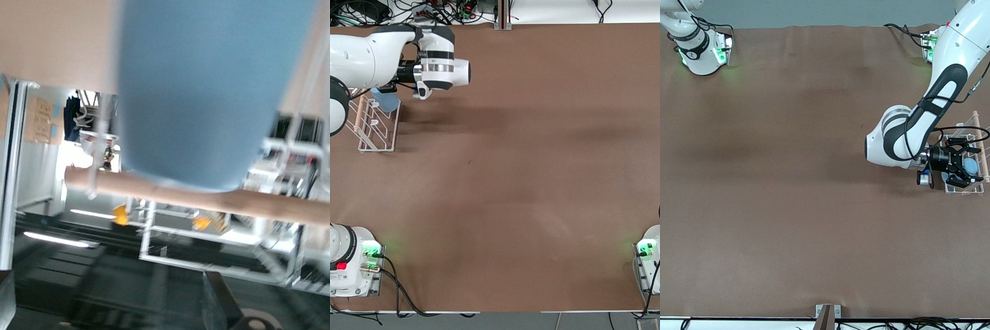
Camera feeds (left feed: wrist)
Along the hand's own axes, what displacement gets it to the rod at <307, 207>?
(a) left: 102 mm / down: 43 mm / forward: 3 mm (b) left: 102 mm / up: 43 mm / forward: 3 mm (c) right: 102 mm / up: 43 mm / forward: 3 mm (d) right: 102 mm / down: 43 mm / forward: 3 mm
c
lateral delta fingertips to the cup at <209, 75>
(a) left: 38 mm (b) right: 38 mm
b
Camera distance of the cup at <209, 75>?
(a) 177 mm (b) 110 mm
b
